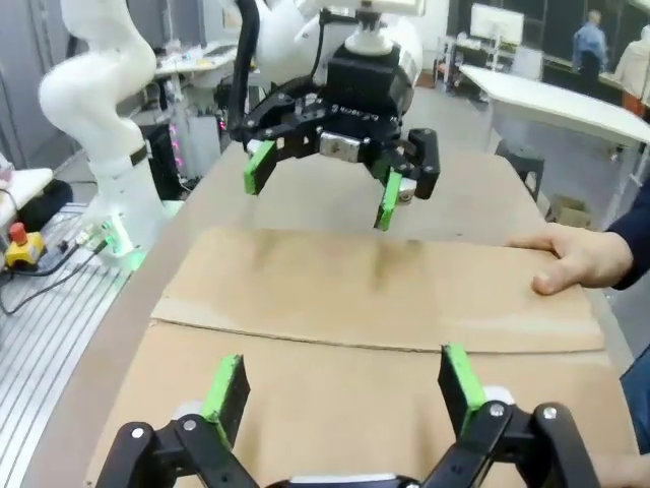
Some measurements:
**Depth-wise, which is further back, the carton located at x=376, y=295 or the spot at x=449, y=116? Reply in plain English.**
The spot at x=449, y=116 is farther.

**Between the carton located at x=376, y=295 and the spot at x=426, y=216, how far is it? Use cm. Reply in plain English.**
Around 30.8 cm, point to point.

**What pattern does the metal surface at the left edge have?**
Long parallel grooves

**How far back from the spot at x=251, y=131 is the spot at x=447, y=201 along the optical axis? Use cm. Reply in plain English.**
Roughly 30.8 cm farther from the camera.

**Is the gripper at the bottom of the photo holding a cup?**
No, there is nothing between its fingers.

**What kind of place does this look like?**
A robotics lab or workshop

